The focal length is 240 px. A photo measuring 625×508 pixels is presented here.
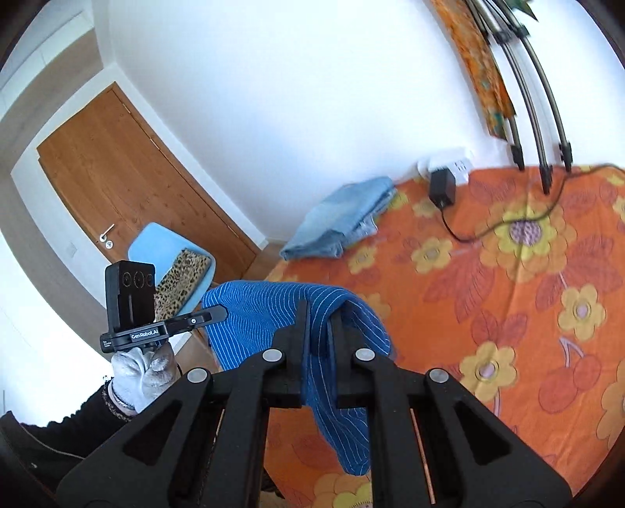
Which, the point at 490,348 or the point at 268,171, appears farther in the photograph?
the point at 268,171

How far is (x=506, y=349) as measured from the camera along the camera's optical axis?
6.93 inches

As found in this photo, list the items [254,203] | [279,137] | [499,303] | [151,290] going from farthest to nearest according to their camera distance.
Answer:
[254,203], [279,137], [151,290], [499,303]

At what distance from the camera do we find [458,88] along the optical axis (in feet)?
1.003

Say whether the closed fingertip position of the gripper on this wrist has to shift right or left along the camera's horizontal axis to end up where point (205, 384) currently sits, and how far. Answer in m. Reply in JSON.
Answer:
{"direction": "left", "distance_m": 0.033}

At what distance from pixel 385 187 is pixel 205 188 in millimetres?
1530

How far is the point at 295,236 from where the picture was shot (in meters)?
0.641

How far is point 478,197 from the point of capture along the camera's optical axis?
356 millimetres

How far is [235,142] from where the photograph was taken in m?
0.991

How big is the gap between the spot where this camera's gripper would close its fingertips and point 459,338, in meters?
0.205

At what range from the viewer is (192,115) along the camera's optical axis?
40.19 inches

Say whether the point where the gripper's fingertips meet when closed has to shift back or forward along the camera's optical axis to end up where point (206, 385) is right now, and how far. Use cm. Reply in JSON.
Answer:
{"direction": "back", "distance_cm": 7.1}

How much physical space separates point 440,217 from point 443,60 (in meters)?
0.294

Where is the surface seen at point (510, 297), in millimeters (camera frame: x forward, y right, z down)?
(211, 233, 59)

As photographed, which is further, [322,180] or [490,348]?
[322,180]

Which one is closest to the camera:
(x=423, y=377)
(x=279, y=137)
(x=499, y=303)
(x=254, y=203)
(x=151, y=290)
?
(x=423, y=377)

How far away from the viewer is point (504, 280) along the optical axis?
9.10 inches

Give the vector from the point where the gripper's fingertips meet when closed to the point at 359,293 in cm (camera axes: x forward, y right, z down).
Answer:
(26.7, 7.6, 4.2)

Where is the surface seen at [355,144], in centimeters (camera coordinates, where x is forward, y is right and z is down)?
(59.5, 11.0, -27.2)

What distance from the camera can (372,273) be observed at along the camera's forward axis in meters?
0.413

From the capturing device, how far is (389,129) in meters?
0.488

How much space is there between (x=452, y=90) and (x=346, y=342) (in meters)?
0.462

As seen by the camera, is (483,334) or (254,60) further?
(254,60)

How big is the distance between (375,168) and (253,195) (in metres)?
0.943

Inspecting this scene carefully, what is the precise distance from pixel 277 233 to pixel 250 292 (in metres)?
1.505

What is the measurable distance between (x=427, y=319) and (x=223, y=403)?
0.281 meters

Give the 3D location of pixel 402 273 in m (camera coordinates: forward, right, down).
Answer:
(0.364, 0.140, 0.042)
